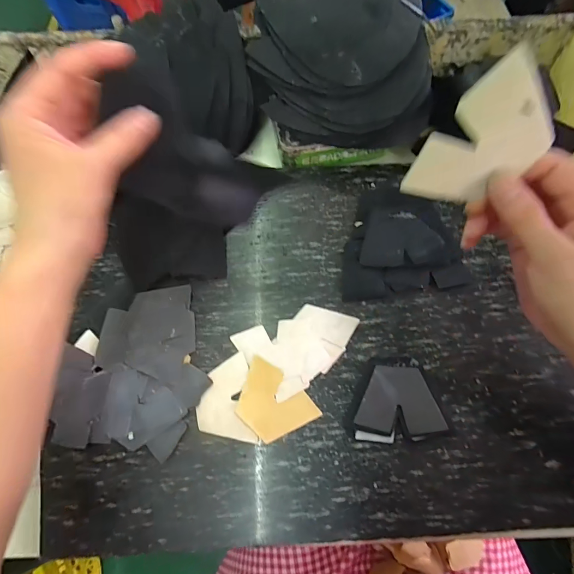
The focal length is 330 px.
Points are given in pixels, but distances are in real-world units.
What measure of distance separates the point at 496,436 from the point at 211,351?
0.282 m

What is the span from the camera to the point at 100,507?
0.932ft

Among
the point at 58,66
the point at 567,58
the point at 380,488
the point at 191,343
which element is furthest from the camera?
the point at 567,58

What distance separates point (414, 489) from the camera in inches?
11.28

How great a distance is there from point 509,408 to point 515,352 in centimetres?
5.6

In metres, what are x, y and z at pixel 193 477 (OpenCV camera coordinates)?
(-0.084, 0.171, 0.293)

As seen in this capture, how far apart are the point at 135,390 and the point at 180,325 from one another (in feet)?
0.244

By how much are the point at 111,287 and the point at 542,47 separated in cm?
60.6

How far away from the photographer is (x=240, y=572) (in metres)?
0.383

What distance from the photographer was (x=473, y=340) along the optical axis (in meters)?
0.334

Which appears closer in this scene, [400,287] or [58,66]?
[58,66]

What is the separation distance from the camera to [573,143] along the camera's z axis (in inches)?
13.85

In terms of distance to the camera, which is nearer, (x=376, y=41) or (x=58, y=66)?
(x=58, y=66)

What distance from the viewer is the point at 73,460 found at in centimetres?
29.7

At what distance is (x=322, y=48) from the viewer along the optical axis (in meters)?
0.361

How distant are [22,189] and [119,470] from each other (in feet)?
0.811

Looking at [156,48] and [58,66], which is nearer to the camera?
[58,66]

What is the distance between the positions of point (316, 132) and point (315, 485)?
37.1 cm

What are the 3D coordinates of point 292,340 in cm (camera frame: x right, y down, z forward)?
(0.5, 5.4, 33.4)

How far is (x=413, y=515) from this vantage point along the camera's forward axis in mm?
279

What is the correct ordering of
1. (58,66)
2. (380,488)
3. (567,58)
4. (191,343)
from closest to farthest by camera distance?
(58,66) → (380,488) → (191,343) → (567,58)

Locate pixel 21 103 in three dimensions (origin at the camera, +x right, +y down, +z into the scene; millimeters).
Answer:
(-150, -103, 184)

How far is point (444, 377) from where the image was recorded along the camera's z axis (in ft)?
1.056
